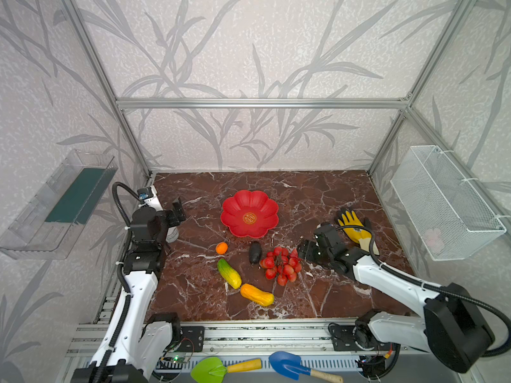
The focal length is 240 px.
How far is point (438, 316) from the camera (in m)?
0.415
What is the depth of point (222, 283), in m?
0.872
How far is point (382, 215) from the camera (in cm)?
107.2
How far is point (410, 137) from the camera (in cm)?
99.3
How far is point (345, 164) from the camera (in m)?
1.264
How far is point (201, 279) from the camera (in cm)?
88.2
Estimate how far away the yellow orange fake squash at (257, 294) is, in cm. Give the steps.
Physical size ≈ 12.4 cm
Opposite edges: (240, 288), (274, 301)
Size in the image = √((274 − 240)² + (301 − 288)²) = 36 px
Distance = focal length × physical size ÷ size in the image = 240 × 12.4 ÷ 36 = 82.7 cm
